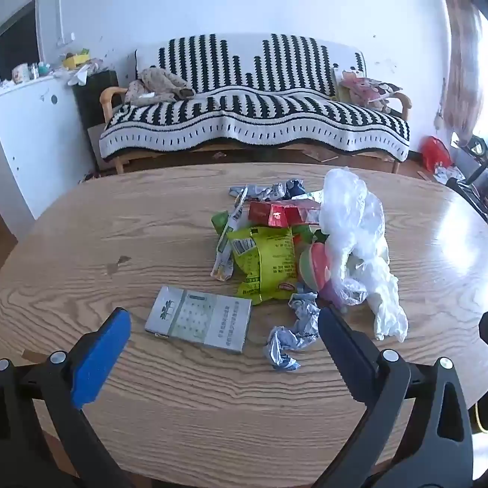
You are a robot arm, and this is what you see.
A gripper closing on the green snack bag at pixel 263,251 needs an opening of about 5.8 centimeters.
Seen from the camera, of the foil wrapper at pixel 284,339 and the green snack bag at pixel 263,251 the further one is the green snack bag.
